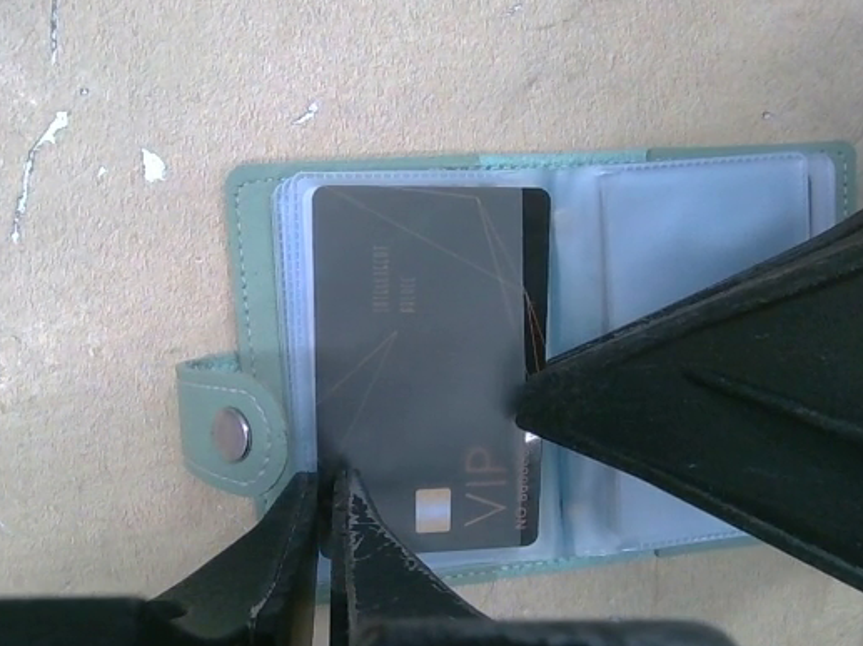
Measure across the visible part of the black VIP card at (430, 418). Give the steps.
Physical size ≈ 8.4 cm
Endpoints: (430, 187), (430, 550)
Apparent size = 550 - 187 = 363 px
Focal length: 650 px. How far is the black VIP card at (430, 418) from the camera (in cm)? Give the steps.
Depth = focal length × physical size / apparent size = 650 × 8.4 / 363 = 15.0 cm
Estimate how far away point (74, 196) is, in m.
0.142
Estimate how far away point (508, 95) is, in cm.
15.4
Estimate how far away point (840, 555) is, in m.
0.109
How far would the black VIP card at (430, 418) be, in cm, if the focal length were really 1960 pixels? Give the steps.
Depth = focal length × physical size / apparent size = 1960 × 8.4 / 363 = 45.4 cm
